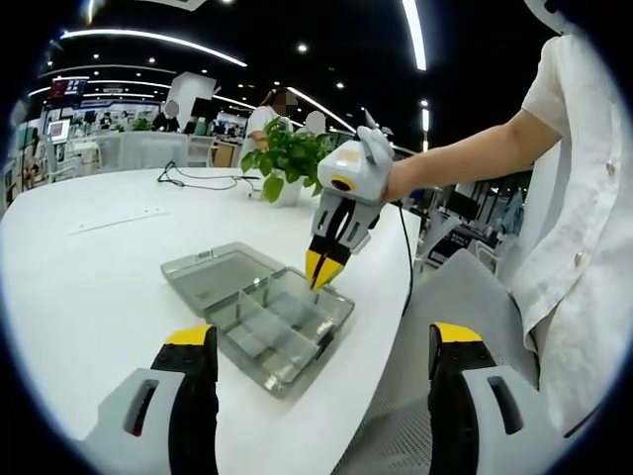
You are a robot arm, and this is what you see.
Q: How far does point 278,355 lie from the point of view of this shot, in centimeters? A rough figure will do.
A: 21 cm.
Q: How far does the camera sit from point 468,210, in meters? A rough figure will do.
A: 2.71 m.
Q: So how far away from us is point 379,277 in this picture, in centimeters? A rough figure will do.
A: 46 cm.
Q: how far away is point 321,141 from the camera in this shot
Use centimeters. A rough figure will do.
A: 68 cm.
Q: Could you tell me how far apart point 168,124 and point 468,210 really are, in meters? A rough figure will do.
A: 5.27 m.
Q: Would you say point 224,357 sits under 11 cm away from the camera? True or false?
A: False.
